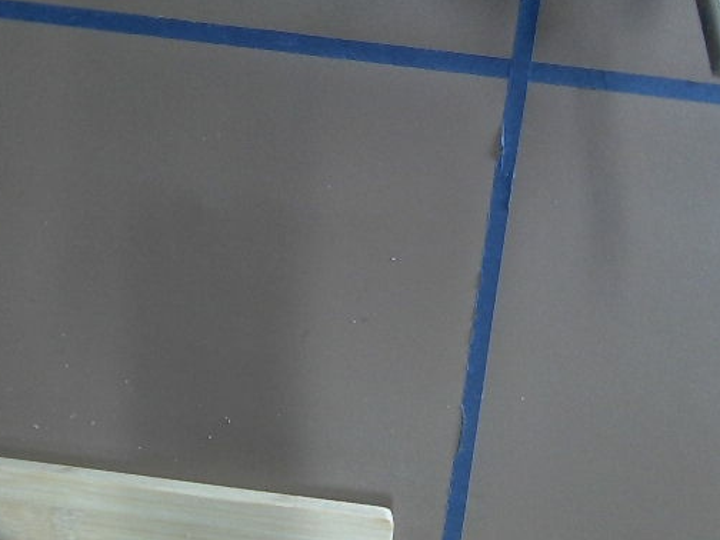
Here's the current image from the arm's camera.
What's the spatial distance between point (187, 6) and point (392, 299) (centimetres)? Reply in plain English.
About 18.5 centimeters apart.

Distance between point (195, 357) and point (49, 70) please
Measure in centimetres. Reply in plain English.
Around 17.0 centimeters, point to point.

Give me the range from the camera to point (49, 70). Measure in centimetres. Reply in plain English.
About 34.7 centimeters.

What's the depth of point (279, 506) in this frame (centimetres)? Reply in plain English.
Maybe 34.4 centimeters.

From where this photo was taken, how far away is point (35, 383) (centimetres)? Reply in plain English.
About 35.5 centimeters from the camera.

